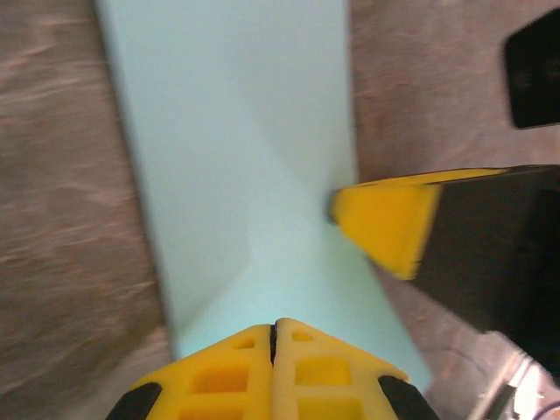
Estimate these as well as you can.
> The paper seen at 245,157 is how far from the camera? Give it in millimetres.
112mm
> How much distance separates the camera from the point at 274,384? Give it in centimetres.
6.2cm
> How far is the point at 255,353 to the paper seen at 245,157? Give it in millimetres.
62mm
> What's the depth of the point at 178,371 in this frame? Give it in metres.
0.067m
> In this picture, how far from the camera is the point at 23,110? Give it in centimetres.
7.2cm
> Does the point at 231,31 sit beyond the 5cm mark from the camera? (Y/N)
Y
